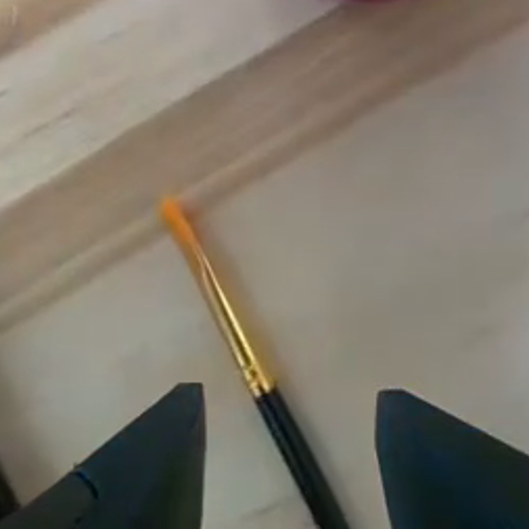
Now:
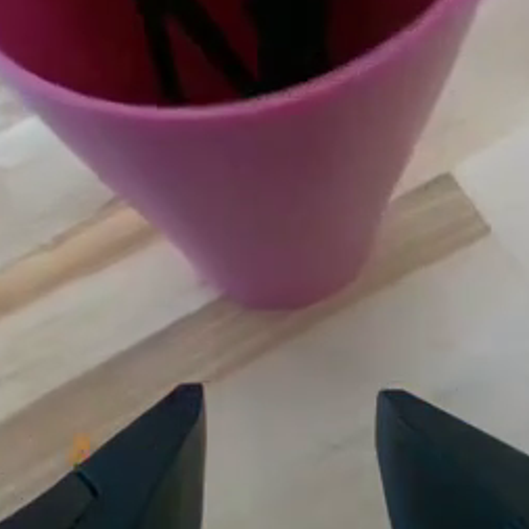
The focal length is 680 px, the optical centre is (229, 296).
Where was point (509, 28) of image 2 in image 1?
out of view
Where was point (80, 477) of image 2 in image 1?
on the gripper
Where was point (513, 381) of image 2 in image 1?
out of view
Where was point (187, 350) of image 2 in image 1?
[312, 74]
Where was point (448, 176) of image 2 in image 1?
out of view
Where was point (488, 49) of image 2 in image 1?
out of view
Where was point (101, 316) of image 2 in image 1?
[188, 26]
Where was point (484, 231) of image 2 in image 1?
out of view
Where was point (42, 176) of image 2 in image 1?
out of view
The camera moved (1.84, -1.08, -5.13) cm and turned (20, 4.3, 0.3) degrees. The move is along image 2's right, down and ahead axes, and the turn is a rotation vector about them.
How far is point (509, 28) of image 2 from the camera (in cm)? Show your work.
In image 1: out of view, so can't triangulate
Estimated depth ≈ 21.0 cm
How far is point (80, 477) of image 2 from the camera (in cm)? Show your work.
In image 1: it moves with the camera, so can't triangulate
Estimated depth ≈ 7.4 cm
